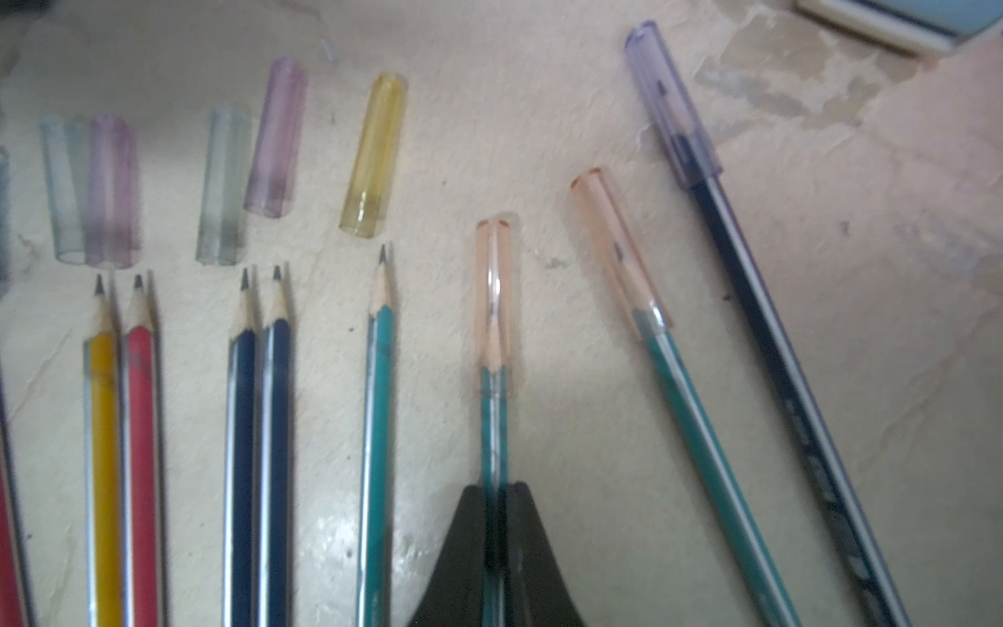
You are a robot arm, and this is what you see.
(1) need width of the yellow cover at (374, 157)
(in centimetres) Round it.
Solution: 1 centimetre
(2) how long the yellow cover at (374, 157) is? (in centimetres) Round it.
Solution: 5 centimetres
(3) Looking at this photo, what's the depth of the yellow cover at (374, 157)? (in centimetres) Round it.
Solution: 11 centimetres
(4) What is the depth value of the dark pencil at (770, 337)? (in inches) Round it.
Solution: 4 inches
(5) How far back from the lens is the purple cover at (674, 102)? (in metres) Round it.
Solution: 0.10 metres
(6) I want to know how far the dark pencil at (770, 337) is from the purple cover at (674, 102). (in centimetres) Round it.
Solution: 7 centimetres
